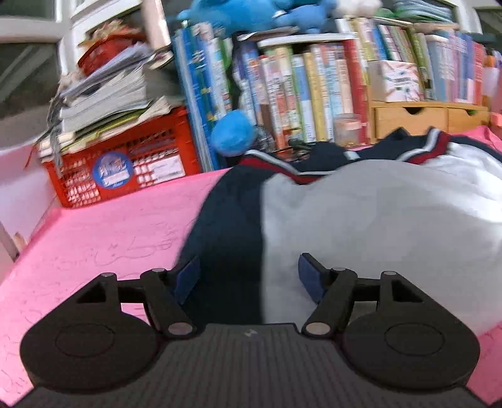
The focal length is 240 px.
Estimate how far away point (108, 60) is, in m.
0.343
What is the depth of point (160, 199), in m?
0.375
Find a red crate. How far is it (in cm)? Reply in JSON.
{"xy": [125, 166], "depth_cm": 41.3}
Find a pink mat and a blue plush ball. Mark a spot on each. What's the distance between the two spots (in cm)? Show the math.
Pink mat: at (110, 226), depth ≈ 32.4 cm
Blue plush ball: at (234, 133), depth ≈ 35.4 cm
Difference in the image plane ≈ 24.4 cm
Depth difference = 35.4 − 32.4 = 3.0 cm
Total distance = √(difference in the image plane² + depth difference²) = √(24.4² + 3.0²) = 24.6 cm
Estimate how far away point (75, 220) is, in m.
0.375
